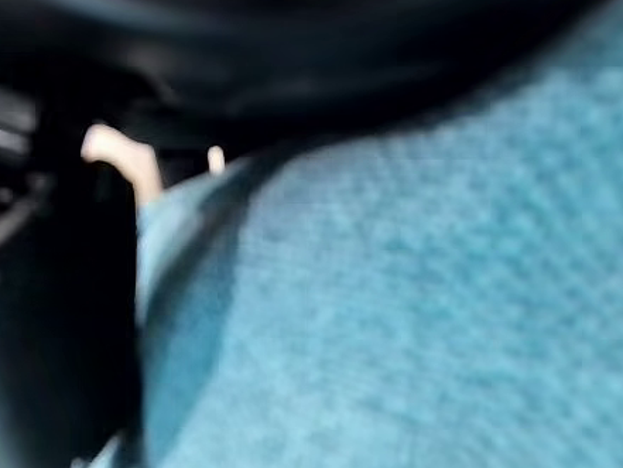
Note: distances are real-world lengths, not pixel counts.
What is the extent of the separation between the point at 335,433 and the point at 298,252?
0.030 metres

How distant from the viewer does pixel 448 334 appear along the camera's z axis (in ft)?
0.184

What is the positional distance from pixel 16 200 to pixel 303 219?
0.150ft

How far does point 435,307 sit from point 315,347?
0.79 inches

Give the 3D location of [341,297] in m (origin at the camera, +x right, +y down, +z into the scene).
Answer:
(0.004, 0.010, 0.064)

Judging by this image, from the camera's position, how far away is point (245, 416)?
0.082m

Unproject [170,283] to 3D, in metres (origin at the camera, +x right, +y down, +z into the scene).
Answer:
(-0.029, 0.010, 0.087)

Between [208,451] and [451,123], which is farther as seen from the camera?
[208,451]

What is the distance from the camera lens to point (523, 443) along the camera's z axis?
0.049 metres

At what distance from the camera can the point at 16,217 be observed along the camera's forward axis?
6.5cm

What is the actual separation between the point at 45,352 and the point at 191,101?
2.07 inches

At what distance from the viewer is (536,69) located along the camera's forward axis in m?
0.056

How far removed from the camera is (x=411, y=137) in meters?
0.064

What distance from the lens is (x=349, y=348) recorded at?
0.204 ft

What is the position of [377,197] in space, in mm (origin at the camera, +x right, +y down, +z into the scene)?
(10, -5, 63)

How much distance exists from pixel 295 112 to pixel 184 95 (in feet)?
0.058

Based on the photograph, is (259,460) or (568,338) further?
(259,460)

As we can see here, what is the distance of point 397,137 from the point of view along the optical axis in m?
0.065

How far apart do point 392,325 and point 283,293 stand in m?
0.023

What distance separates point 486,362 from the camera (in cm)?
5.3
